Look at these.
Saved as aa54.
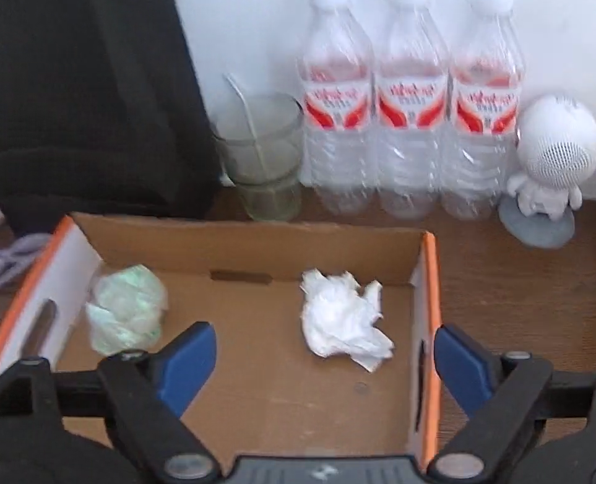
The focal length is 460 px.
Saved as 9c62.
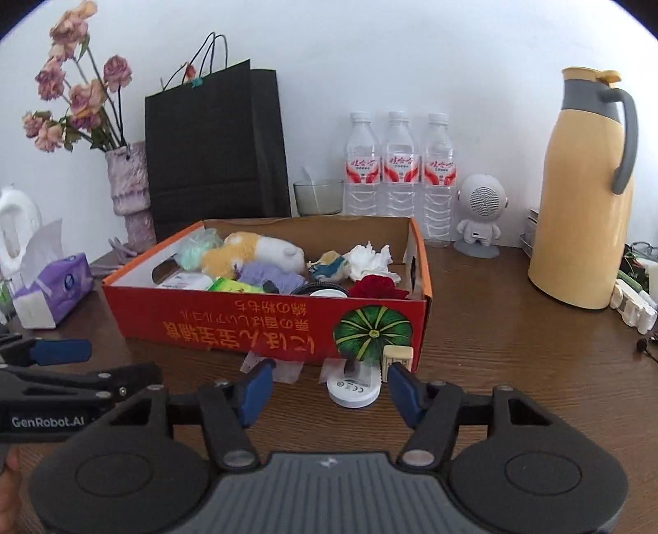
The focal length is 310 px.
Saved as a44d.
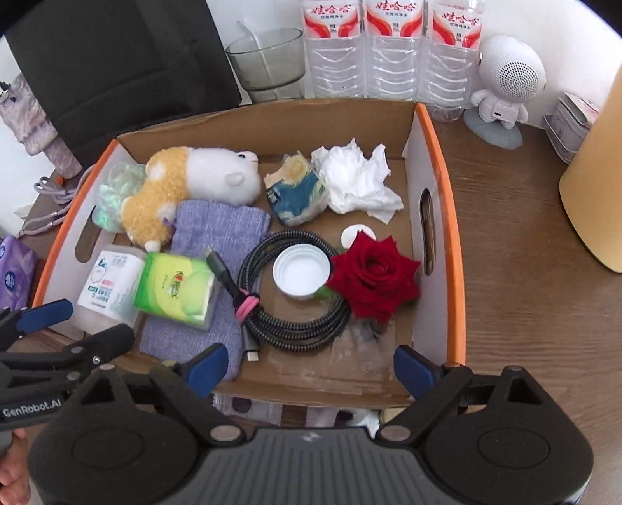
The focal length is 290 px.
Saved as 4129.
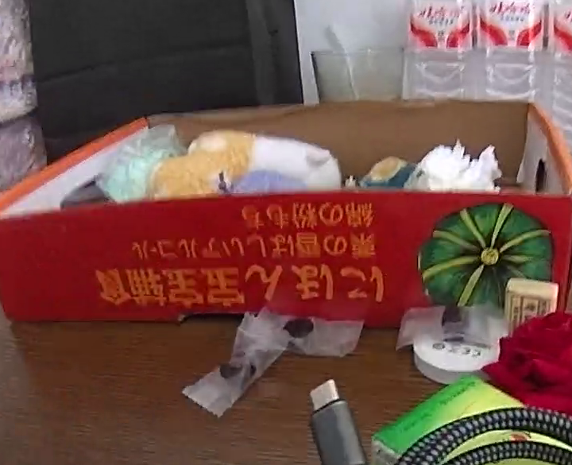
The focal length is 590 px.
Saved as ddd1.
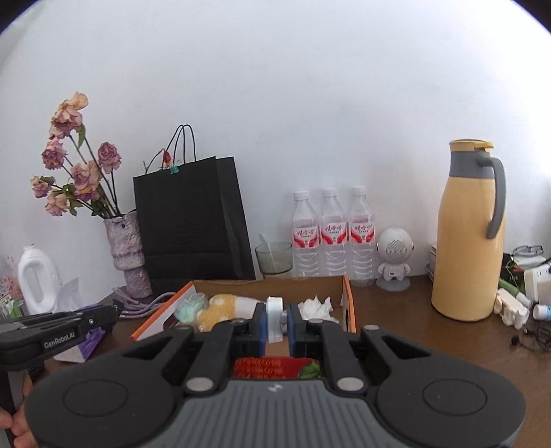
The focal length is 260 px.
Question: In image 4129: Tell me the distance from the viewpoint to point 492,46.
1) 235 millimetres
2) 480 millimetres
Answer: 2

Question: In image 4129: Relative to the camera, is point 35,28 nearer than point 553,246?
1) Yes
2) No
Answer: 2

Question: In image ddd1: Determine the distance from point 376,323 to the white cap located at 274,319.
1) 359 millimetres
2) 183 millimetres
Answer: 1

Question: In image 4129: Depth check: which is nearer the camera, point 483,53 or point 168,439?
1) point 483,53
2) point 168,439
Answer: 2

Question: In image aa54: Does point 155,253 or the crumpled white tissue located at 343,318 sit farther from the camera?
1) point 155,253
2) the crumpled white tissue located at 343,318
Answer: 1

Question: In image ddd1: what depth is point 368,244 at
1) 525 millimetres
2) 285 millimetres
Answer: 1

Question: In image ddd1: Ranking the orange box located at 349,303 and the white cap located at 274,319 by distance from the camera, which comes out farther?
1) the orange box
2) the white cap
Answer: 1

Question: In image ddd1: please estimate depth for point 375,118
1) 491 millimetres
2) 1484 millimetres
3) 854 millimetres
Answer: 1

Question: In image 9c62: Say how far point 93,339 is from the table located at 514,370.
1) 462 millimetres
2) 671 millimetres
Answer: 1

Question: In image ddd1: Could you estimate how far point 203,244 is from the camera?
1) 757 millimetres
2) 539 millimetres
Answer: 2

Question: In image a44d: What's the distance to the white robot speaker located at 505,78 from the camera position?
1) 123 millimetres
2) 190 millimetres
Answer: 2

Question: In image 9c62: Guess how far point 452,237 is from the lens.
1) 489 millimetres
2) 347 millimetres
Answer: 1

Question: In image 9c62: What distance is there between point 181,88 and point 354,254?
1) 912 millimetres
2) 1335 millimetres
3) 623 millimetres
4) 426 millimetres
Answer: 4

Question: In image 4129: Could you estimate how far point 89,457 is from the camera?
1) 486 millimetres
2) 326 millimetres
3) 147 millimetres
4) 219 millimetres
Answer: 4

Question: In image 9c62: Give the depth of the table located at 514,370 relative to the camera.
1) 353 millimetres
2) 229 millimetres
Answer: 2

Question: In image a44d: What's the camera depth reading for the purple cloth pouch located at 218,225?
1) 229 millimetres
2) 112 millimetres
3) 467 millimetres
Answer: 1

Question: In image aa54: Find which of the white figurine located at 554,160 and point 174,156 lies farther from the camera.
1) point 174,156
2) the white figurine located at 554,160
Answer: 1

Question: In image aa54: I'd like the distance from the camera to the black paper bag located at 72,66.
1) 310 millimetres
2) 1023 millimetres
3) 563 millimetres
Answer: 1

